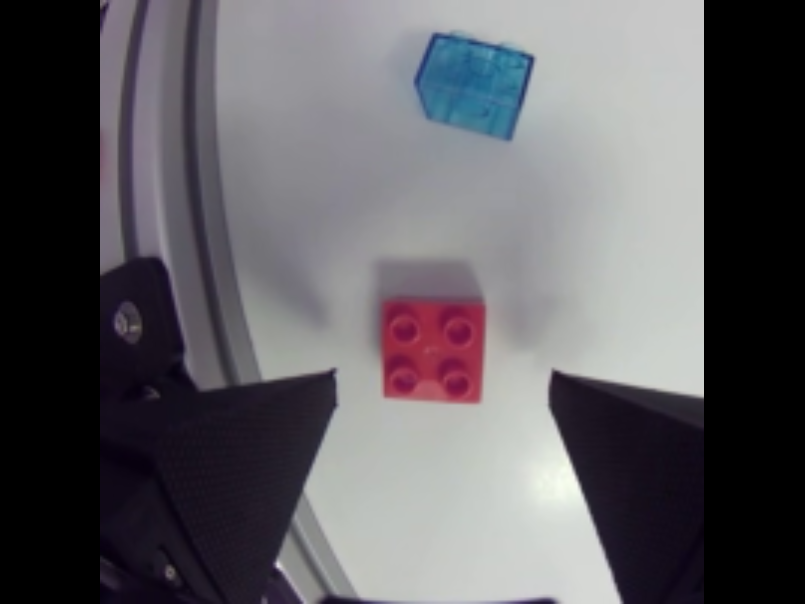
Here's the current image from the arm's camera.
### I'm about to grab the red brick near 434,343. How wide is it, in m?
0.032 m.

